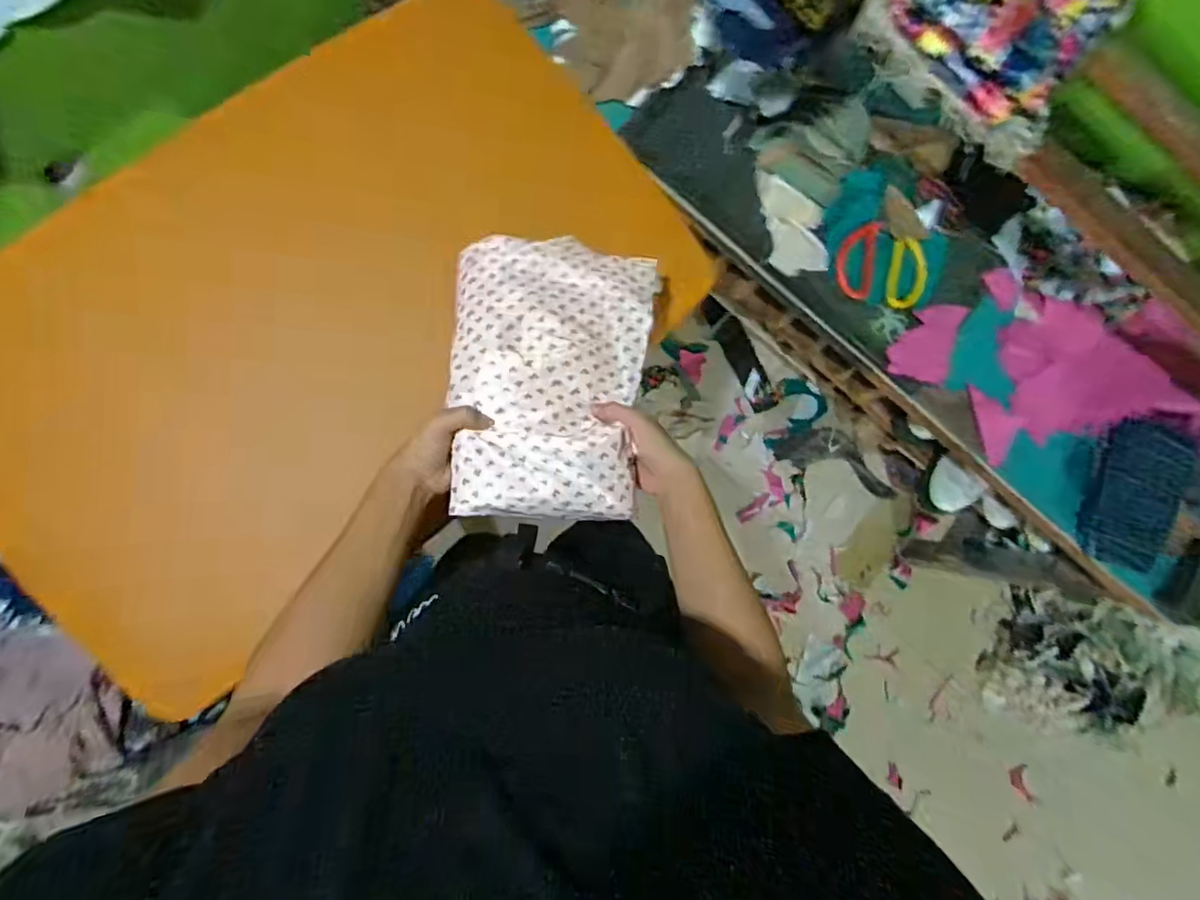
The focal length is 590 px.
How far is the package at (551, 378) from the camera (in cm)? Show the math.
Endpoints: (564, 236), (564, 520)
Physical size: about 26.2 cm
Apparent size = 520 - 236 = 284 px
Depth = focal length * physical size / apparent size = 590 * 26.2 / 284 = 54.4 cm
